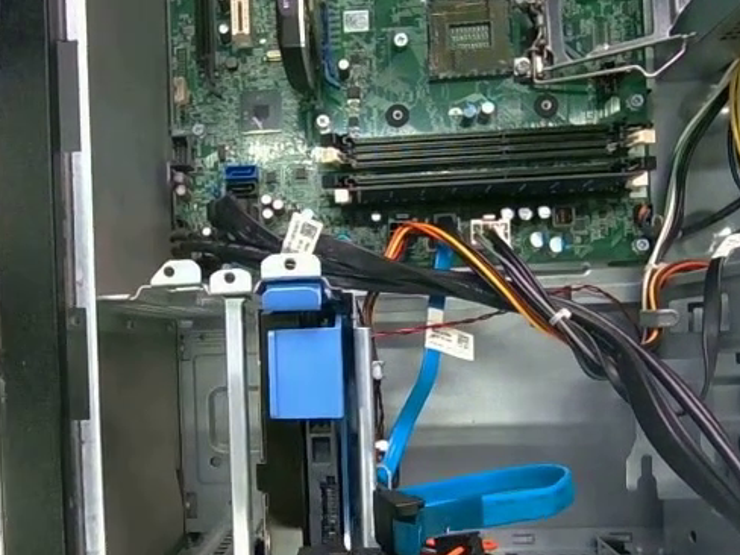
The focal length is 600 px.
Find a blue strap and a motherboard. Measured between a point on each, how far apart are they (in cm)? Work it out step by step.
Blue strap: pixel (404, 426), depth ~ 26.4 cm
Motherboard: pixel (367, 102), depth ~ 31.5 cm
Offset in the image plane ~ 16.4 cm
Depth offset = 31.5 - 26.4 = 5.1 cm
Straight-line distance = sqrt(offset in the image plane**2 + depth offset**2) = sqrt(16.4**2 + 5.1**2) = 17.2 cm
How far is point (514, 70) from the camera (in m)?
0.306
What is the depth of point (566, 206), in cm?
29.9
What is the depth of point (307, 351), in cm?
17.6
